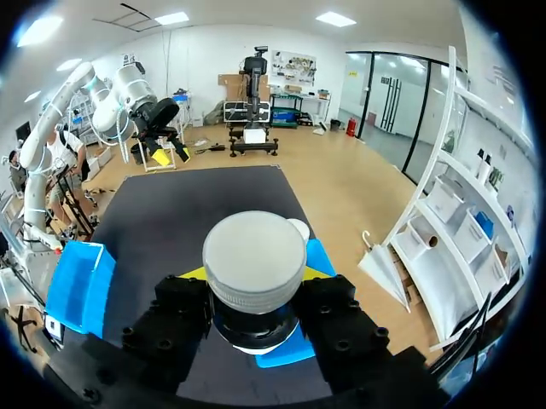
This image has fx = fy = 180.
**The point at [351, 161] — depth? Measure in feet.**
8.7

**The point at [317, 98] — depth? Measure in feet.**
12.3

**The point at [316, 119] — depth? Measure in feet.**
13.3

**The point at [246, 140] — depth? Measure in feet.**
8.0

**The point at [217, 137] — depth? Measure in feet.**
9.9

